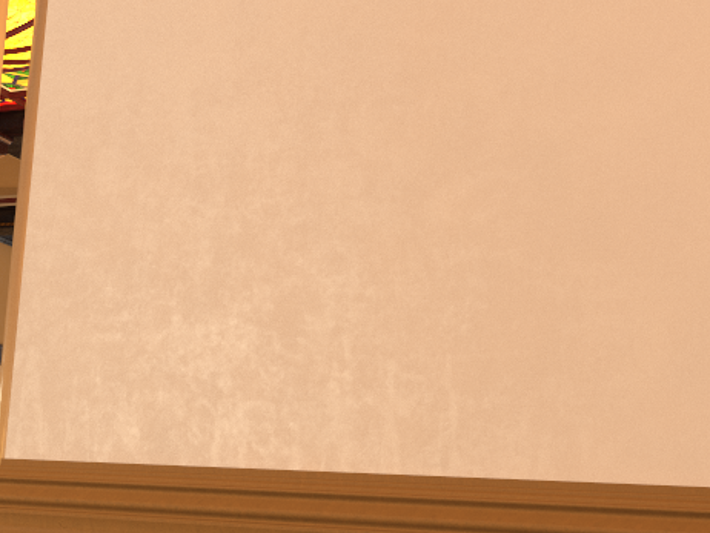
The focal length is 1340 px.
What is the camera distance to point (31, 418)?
6.42 feet

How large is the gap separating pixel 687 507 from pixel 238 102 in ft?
2.78

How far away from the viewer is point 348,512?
5.58 feet

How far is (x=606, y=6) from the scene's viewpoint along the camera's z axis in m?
1.75

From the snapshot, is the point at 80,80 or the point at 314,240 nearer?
the point at 314,240

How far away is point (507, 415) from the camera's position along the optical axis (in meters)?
1.67

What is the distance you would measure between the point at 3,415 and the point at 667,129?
776 centimetres

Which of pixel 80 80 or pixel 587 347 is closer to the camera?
pixel 587 347

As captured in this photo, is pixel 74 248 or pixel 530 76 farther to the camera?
pixel 74 248

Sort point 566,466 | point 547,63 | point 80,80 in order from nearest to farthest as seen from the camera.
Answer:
1. point 566,466
2. point 547,63
3. point 80,80

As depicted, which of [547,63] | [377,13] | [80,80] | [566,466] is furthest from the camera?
[80,80]

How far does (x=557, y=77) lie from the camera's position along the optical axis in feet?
5.75

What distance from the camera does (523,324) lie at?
5.55 ft

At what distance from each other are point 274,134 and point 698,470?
746 mm

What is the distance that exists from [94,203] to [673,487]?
0.94 metres

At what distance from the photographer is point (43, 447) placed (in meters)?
1.94

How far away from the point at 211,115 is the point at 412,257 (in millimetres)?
387

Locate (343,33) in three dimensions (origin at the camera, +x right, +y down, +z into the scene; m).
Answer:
(-0.02, -0.31, 1.89)

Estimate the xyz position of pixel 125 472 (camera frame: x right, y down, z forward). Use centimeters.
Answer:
(-32, 29, 186)

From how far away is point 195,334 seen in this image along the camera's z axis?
1.88 meters

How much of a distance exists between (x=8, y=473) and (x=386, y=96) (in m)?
0.76

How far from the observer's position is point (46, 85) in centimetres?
208

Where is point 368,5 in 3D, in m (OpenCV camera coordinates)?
(0.01, -0.34, 1.89)
